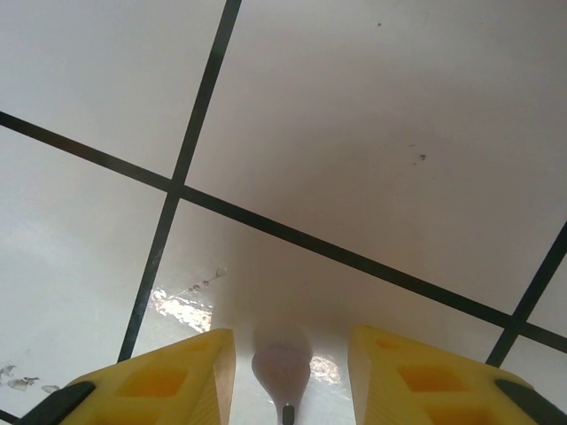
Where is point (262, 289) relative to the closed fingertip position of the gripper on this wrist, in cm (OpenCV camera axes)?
(-0.8, -1.3, 0.8)

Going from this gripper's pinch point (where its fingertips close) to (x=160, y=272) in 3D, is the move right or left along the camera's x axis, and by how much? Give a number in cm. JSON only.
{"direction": "left", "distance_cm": 3.9}

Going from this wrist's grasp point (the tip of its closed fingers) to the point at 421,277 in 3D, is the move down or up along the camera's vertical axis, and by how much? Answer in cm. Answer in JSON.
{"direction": "up", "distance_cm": 1.8}

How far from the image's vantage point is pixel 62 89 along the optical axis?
99 mm

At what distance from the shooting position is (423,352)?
7.3cm

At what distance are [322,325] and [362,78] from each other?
0.068 metres

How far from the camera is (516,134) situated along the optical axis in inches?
3.33

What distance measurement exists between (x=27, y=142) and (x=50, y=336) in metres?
0.063

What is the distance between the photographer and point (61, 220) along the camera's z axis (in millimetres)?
106

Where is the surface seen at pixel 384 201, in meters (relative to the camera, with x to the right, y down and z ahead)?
(0.026, -0.004, 0.092)

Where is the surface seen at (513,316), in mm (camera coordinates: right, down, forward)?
(61, 27, 92)

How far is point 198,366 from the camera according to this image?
6.9cm

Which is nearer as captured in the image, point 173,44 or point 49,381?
point 173,44

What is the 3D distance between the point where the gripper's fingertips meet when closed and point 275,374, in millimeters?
11

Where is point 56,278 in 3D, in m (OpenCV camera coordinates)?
(-0.072, 0.020, 0.110)

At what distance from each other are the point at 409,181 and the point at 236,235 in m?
0.049

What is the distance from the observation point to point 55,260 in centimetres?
10.9

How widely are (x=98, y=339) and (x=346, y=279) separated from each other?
0.267ft

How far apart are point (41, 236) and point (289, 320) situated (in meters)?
0.081

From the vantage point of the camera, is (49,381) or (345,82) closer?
(345,82)

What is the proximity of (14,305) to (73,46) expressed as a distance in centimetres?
8.4

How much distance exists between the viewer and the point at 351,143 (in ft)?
0.297

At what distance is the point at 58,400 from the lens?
59 millimetres

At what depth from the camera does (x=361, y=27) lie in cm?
8.5
